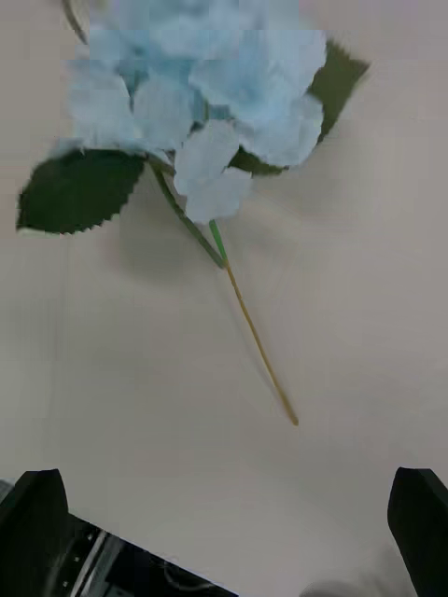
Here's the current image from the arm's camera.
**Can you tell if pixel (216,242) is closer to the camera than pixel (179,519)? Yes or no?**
yes

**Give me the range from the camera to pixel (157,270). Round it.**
~12 inches

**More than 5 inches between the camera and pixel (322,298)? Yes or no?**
yes

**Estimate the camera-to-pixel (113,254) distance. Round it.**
~12 inches

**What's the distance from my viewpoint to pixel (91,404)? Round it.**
~14 inches

